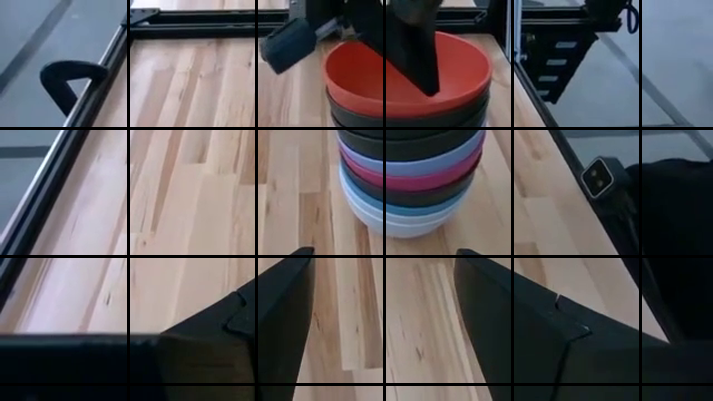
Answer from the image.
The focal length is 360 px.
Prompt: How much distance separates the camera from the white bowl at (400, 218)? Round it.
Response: About 36 centimeters

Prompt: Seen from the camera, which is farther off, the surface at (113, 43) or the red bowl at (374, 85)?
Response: The surface at (113, 43)

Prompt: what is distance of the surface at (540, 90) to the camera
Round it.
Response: About 88 centimeters

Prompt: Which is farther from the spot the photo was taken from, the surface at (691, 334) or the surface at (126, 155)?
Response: The surface at (126, 155)

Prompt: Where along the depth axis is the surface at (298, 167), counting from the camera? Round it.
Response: About 52 centimeters

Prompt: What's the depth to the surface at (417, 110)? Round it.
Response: About 27 centimeters

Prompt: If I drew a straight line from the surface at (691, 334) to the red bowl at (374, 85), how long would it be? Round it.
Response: About 46 centimeters

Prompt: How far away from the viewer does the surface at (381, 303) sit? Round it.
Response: About 41 centimeters

